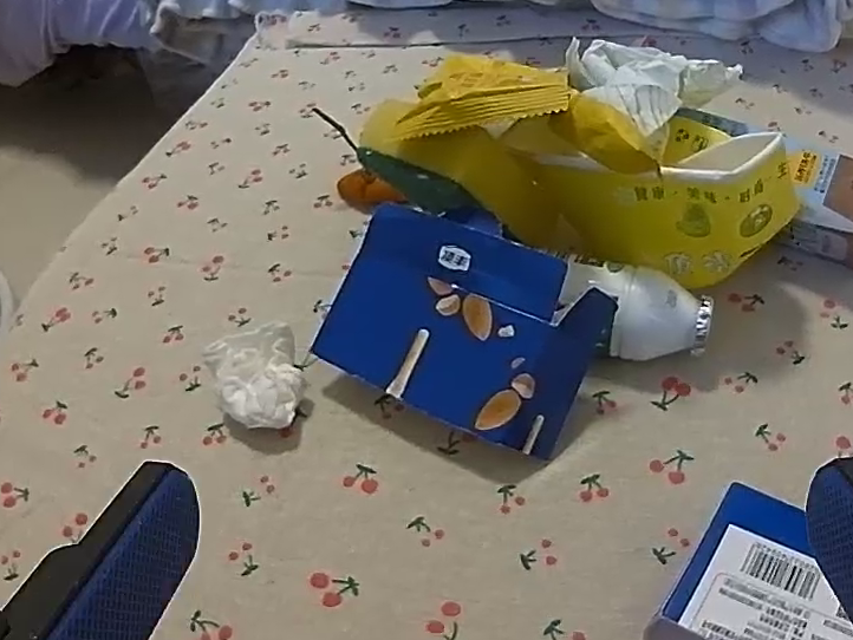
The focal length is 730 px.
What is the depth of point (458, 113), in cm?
26.6
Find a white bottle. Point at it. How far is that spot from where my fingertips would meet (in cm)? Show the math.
Where the fingertips would meet: at (515, 460), depth ~ 12.9 cm
White bottle: at (656, 321), depth ~ 27.7 cm
Forward = object depth - fingertip depth = 27.7 - 12.9 = 14.8 cm
Right of the fingertips ~ 5.6 cm
Down from the fingertips ~ -1.3 cm
Total distance = sqrt(forward**2 + right**2 + down**2) = sqrt(14.8**2 + 5.6**2 + (-1.3)**2) = 15.9 cm
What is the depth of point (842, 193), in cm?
30.0
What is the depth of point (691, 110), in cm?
30.7
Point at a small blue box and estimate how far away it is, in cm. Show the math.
Pixel: (440, 315)
Opposite edges: (348, 271), (584, 377)
Size in the image = sqrt((584 - 348)**2 + (377 - 271)**2) = 259 px
Actual size ~ 10.3 cm
Distance = focal length * actual size / size in the image = 730 * 10.3 / 259 = 29.0 cm
